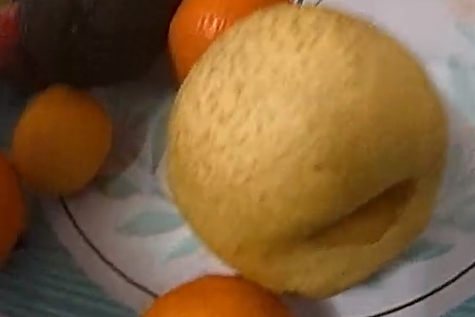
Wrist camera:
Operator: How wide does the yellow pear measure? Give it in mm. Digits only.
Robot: 60
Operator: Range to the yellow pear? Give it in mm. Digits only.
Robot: 90
